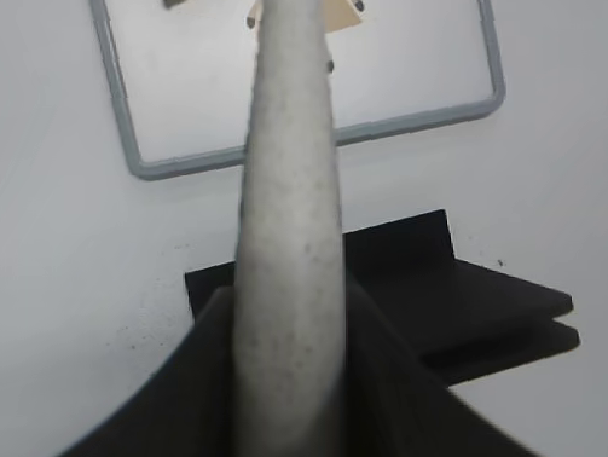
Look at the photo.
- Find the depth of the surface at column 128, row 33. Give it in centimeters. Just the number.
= 31.7
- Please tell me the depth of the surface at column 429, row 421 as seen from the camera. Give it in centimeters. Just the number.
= 7.5
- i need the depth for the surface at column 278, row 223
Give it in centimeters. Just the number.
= 9.1
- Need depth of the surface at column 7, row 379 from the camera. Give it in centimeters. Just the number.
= 32.9
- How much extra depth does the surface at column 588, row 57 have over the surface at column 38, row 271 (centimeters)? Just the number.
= 4.9
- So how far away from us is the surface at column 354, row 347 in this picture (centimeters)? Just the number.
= 9.4
